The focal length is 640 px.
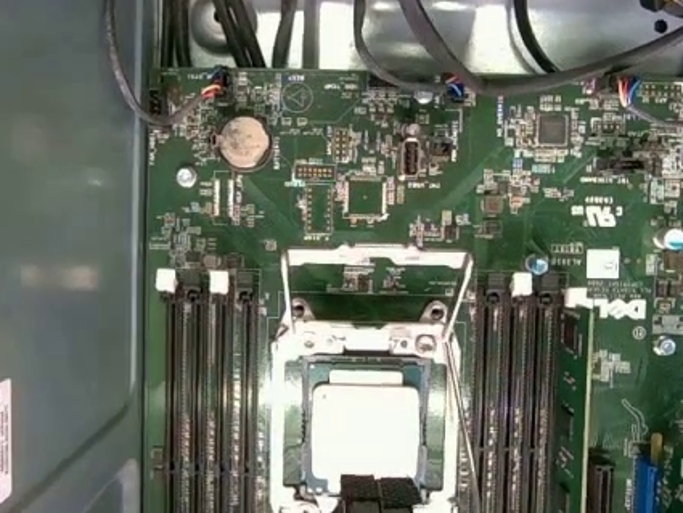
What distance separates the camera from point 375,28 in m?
0.264

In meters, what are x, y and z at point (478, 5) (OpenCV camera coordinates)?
(0.057, -0.105, 0.263)

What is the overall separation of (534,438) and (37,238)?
0.199 m

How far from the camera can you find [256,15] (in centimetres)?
26.7

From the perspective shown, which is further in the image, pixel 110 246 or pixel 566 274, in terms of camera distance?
pixel 566 274

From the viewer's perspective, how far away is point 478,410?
25.9 centimetres

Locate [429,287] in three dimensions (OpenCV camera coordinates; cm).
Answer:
(3.5, 1.2, 25.8)

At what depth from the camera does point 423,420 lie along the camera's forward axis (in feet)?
0.845

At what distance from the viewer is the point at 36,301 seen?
0.171 metres

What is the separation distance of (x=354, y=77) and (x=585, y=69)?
9.0cm

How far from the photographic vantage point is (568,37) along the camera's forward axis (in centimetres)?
26.4

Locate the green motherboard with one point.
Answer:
(346, 147)

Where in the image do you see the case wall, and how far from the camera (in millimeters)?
(40, 164), 170 millimeters

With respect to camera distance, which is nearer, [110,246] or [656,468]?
[110,246]

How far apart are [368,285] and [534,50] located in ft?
0.381

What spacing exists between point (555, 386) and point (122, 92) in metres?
0.198

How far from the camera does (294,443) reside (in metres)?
0.260

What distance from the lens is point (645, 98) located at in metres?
0.253
